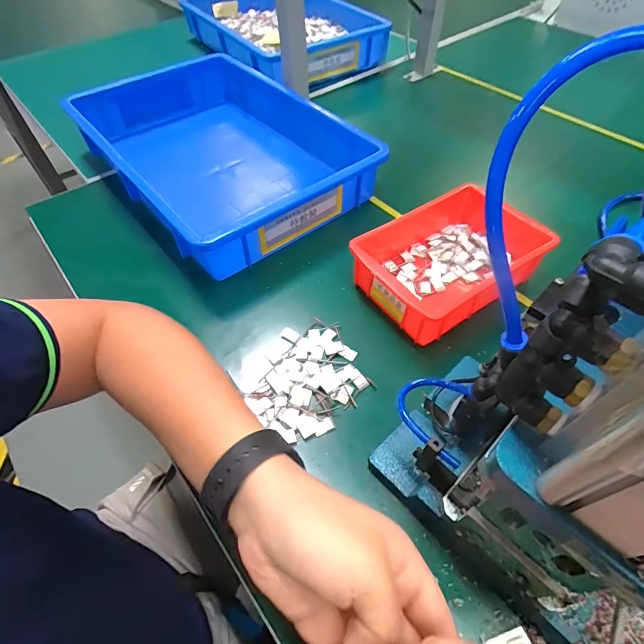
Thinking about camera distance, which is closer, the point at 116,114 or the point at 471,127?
the point at 116,114

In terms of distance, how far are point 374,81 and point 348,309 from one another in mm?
615

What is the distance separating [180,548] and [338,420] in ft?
1.056

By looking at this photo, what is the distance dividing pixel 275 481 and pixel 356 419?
15.0 centimetres

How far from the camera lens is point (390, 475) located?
318 mm

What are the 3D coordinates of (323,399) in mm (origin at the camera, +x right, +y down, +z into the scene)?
(1, 73, 367)

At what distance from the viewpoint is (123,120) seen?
24.76 inches

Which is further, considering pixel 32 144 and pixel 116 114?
pixel 32 144

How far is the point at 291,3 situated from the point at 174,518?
0.783 metres

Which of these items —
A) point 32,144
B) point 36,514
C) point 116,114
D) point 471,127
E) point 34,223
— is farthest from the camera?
point 32,144

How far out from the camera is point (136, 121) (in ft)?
2.098

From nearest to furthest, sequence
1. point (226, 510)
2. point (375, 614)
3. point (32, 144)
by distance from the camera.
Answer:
1. point (375, 614)
2. point (226, 510)
3. point (32, 144)

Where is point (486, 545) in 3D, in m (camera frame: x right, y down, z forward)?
(0.108, 0.147, 0.255)

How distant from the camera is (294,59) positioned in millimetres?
678

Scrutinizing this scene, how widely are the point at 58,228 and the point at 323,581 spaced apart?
1.813 feet

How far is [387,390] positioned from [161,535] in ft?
1.191

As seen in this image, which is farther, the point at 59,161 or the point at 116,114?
the point at 59,161

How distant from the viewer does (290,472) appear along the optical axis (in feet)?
0.763

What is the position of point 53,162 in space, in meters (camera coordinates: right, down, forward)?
(-0.794, -0.472, 1.150)

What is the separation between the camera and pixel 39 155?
1102 millimetres

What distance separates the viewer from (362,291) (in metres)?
0.453

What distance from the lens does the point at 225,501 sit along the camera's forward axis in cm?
23.1

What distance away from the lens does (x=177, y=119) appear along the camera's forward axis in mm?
662
